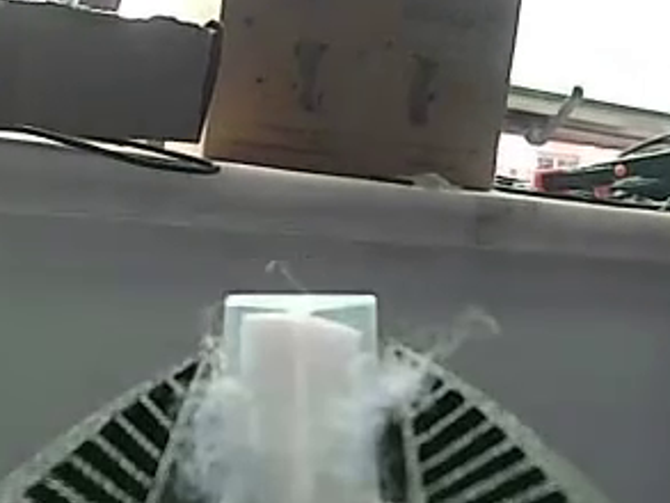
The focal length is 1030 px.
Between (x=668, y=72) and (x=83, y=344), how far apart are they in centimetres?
134.8

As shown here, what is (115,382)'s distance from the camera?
47.2 cm

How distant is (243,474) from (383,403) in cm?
1.8

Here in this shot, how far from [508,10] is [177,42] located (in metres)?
0.267

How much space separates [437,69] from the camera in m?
0.611

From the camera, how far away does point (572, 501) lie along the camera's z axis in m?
0.103

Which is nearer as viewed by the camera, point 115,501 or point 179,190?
point 115,501

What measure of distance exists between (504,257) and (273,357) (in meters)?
0.493

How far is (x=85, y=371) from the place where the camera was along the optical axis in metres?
0.463

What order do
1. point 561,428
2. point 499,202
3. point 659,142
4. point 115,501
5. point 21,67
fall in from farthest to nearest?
point 659,142, point 561,428, point 499,202, point 21,67, point 115,501

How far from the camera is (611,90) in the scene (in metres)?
1.590

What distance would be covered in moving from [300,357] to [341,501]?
0.057ft

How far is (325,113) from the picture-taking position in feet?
1.901

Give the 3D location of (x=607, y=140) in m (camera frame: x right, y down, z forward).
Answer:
(0.417, -0.171, 1.616)

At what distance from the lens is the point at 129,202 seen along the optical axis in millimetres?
452

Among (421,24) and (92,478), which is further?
(421,24)

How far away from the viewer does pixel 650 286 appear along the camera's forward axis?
67.6 cm

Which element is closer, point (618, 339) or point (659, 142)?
point (618, 339)

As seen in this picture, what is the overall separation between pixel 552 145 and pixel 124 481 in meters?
1.499

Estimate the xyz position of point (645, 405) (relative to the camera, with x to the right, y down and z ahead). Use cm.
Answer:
(20.0, 9.9, 68.6)

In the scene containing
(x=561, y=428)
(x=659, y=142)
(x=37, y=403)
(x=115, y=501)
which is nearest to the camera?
(x=115, y=501)

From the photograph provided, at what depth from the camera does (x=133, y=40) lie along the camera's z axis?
42.5 centimetres

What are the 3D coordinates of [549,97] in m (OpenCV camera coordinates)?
(0.314, -0.226, 1.529)
